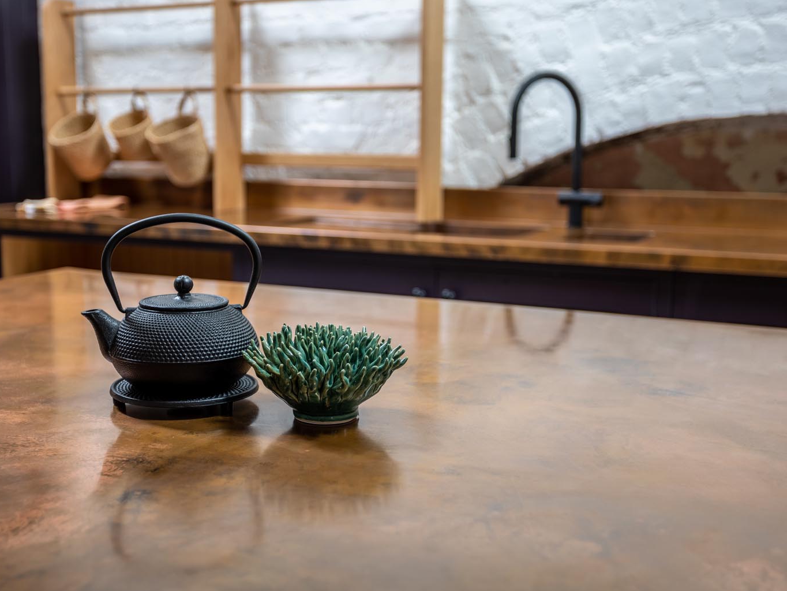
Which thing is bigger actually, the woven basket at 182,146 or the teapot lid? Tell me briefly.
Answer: Looks like the woven basket.
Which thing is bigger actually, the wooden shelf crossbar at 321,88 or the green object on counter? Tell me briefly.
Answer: Looks like the wooden shelf crossbar.
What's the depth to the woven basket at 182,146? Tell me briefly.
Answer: It's about 10.5 ft away.
